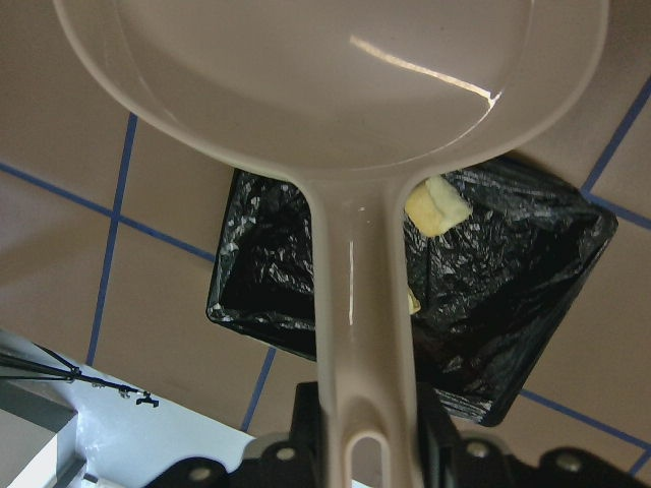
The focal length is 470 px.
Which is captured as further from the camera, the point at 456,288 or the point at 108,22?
the point at 456,288

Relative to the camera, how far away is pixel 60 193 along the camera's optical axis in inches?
22.80

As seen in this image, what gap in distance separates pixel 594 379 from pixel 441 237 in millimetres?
258

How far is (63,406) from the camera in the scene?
1.809m

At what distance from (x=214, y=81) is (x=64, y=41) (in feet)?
1.342

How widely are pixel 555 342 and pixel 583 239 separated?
18.9 centimetres

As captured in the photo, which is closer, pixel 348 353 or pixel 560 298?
pixel 348 353

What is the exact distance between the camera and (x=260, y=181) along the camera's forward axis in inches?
19.12

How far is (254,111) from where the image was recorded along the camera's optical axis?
211mm

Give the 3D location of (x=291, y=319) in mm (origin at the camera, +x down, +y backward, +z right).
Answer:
(80, -513, -40)

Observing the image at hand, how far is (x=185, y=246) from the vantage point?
1.893 feet

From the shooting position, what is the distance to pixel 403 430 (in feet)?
0.441

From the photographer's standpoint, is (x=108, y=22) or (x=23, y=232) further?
(x=23, y=232)

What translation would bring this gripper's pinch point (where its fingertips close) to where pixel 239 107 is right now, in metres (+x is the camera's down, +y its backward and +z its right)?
(-0.119, -0.049, -0.052)

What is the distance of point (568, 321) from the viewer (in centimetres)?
53.2

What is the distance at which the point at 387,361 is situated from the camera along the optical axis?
0.139 meters

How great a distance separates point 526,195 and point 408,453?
1.192 ft

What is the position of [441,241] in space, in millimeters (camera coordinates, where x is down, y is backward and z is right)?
(-5, -503, 121)

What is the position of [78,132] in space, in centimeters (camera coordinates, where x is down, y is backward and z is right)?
(-13.1, -54.5, -28.9)

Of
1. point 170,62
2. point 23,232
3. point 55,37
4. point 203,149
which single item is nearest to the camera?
point 203,149

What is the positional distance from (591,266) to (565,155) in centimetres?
12.5

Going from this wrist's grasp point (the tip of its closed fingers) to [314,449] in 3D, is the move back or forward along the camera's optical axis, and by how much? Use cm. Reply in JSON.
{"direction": "back", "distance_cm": 4.0}

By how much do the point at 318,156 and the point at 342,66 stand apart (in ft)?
0.152

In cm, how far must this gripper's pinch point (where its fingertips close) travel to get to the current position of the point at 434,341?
38.5

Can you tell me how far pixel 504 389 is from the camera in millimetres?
465

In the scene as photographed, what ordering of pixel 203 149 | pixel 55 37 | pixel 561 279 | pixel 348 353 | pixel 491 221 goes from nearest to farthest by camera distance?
pixel 348 353 → pixel 203 149 → pixel 561 279 → pixel 491 221 → pixel 55 37

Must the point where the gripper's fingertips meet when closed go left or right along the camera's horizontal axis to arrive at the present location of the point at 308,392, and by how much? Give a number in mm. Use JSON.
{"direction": "left", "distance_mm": 19}
